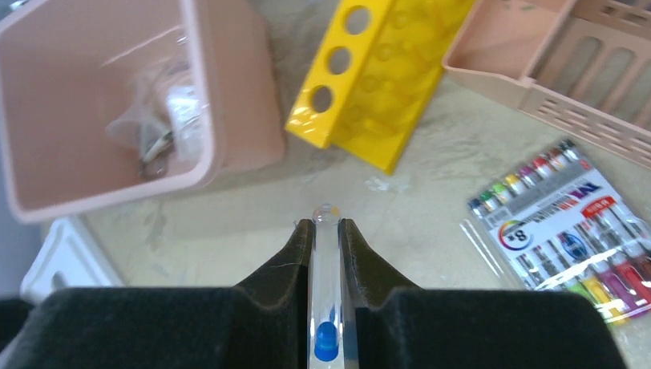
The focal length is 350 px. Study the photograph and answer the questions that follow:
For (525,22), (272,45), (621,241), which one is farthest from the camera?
(272,45)

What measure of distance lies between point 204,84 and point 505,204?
0.258 metres

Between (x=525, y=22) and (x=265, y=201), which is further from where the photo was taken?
(x=265, y=201)

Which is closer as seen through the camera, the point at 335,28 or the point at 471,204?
the point at 335,28

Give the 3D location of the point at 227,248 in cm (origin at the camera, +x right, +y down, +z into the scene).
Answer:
(-12.3, 8.0, 43.6)

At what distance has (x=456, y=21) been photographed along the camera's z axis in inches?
11.94

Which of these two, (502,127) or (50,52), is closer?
(502,127)

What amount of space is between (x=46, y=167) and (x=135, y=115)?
5.08 inches

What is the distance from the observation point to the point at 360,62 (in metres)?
0.260

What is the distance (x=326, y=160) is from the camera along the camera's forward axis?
0.374m

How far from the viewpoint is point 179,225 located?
46.9cm

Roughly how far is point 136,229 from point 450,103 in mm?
453

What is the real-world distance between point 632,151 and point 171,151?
476 mm

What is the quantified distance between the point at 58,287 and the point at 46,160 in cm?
28.5

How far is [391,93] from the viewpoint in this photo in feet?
1.043

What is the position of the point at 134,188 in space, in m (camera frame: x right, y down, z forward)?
(-0.158, 0.004, 0.289)

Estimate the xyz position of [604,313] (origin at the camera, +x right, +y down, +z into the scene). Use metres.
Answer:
(0.216, 0.099, 0.261)

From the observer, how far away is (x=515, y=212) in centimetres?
28.7

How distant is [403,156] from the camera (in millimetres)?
339

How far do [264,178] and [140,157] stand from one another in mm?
207

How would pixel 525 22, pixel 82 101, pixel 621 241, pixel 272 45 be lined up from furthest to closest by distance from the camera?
pixel 82 101 → pixel 272 45 → pixel 525 22 → pixel 621 241

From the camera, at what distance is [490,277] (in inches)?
12.17

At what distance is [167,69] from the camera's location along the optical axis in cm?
45.2
